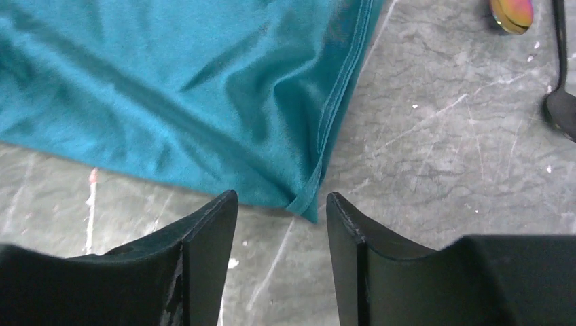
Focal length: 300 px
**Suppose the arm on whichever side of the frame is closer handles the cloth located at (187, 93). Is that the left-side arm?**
yes

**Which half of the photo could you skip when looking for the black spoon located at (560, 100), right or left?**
left

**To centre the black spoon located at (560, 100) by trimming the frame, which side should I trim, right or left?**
left

